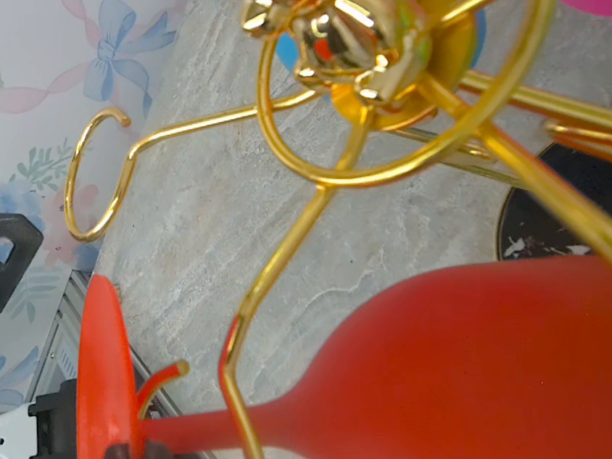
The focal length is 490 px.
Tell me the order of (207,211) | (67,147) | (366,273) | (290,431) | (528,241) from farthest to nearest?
(67,147), (207,211), (366,273), (528,241), (290,431)

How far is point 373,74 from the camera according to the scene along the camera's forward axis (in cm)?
11.5

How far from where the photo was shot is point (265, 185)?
1.748ft

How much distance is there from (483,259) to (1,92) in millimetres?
575

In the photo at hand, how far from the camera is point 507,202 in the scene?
37.3 centimetres

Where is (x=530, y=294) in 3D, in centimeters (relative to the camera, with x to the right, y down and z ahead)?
(5.4, 1.5, 15.3)

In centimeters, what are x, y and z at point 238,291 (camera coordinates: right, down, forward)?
(-7.5, 6.1, 53.1)

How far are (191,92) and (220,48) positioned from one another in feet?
0.22

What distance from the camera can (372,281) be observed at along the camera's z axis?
0.44m

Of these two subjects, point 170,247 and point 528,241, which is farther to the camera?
point 170,247

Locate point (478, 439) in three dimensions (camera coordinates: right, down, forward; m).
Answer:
(0.036, 0.044, 0.132)

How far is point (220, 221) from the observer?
0.56 meters

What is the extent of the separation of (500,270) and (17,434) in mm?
465

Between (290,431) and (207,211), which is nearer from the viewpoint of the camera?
(290,431)

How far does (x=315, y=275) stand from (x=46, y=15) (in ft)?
1.56

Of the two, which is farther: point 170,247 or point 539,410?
point 170,247

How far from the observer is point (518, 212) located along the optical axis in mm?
369

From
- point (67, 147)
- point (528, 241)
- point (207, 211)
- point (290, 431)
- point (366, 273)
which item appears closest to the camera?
point (290, 431)

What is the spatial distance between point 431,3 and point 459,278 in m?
0.07

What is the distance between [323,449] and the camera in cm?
13.1

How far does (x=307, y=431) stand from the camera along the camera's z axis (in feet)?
0.43

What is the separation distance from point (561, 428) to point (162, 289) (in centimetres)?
52.6

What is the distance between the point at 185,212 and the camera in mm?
604
